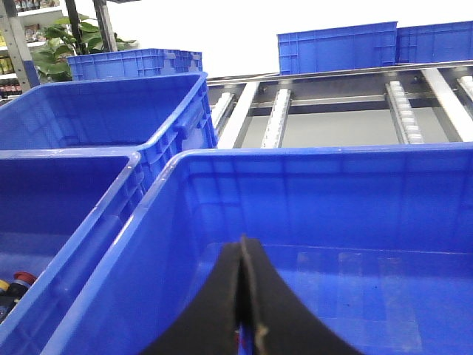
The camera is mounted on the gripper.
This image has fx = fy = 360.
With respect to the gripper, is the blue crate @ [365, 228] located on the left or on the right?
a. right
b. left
a
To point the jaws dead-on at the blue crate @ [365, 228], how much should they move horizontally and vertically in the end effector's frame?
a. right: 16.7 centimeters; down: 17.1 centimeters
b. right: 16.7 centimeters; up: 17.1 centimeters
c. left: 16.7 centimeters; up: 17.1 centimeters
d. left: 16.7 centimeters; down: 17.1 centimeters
a
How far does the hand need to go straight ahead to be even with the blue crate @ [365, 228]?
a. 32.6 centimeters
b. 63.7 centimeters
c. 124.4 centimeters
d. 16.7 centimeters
a
